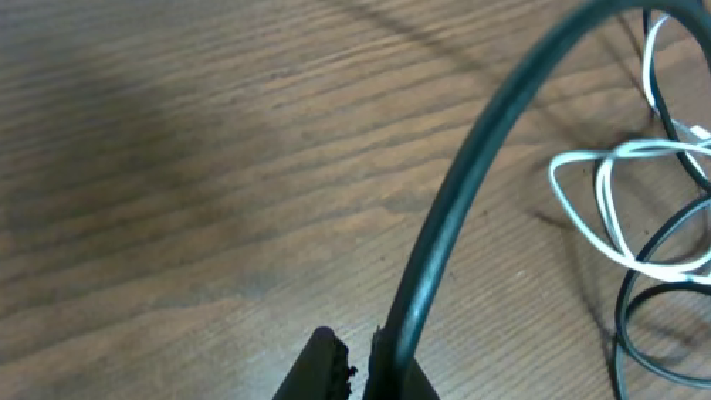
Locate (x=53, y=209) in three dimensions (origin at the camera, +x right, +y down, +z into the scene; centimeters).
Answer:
(-12.6, 0.4, 19.1)

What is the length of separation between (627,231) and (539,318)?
3.13 inches

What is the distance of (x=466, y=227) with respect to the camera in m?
0.237

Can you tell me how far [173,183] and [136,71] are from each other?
0.186 feet

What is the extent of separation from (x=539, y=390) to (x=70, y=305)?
216 millimetres

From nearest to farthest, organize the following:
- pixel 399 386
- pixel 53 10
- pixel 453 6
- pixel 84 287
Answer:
pixel 399 386
pixel 84 287
pixel 53 10
pixel 453 6

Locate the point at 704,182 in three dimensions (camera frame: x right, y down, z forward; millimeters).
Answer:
(216, -11, 280)

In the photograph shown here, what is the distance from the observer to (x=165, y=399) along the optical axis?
186mm

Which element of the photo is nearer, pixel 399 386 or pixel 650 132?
pixel 399 386

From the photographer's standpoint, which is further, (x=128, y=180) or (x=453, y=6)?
(x=453, y=6)

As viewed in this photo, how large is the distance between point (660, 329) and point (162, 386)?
256 millimetres

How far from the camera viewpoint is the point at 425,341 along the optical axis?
218 mm

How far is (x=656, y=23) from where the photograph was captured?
0.976 feet

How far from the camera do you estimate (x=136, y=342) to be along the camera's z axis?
0.188 m

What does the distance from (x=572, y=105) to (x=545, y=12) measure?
0.063m

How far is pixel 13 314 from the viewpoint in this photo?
180mm

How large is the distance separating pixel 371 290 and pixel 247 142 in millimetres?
91

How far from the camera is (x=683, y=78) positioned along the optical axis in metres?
0.302

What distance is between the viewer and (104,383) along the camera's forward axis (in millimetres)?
182

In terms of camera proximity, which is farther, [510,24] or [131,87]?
[510,24]

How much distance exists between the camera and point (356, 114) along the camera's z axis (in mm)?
236

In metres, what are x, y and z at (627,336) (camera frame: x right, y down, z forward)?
(0.145, 0.073, 0.243)

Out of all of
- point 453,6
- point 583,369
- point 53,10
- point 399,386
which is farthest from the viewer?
point 453,6
